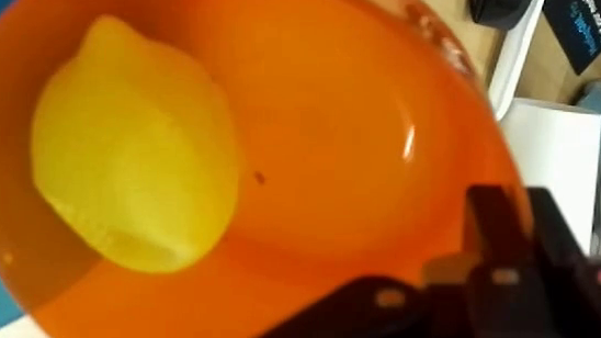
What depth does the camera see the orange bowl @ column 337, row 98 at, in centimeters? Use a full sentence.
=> The orange bowl @ column 337, row 98 lies at roughly 18.8 cm from the camera.
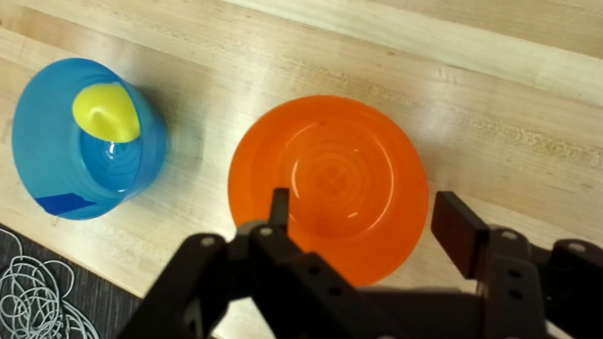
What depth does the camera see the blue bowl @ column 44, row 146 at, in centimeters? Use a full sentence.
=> The blue bowl @ column 44, row 146 lies at roughly 28.0 cm from the camera.
